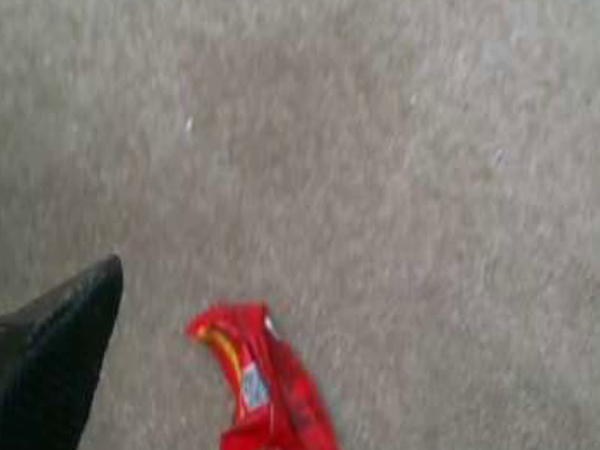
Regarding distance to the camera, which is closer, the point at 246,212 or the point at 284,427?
the point at 284,427

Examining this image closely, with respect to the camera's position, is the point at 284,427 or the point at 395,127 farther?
the point at 395,127

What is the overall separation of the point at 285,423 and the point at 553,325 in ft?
0.469

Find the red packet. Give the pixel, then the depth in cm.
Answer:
(263, 401), 23.0 cm

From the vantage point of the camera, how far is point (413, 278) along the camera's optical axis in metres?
0.279

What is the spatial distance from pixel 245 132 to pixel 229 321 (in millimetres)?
87

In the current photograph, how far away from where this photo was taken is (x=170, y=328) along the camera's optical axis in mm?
261

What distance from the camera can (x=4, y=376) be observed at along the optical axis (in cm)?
8.1

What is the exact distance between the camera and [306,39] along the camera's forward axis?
0.313m

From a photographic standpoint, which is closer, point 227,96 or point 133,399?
point 133,399

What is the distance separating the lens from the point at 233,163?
0.289 m

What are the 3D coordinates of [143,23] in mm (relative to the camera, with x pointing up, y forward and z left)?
(81, 305, 84)

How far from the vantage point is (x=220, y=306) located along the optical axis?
0.254 meters

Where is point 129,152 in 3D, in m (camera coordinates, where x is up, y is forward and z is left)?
(0.027, 0.286, 0.086)

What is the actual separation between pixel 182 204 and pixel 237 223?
0.093 ft

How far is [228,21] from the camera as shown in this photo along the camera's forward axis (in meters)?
0.311

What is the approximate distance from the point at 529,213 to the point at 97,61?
0.236 m

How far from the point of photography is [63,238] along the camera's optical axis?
271mm
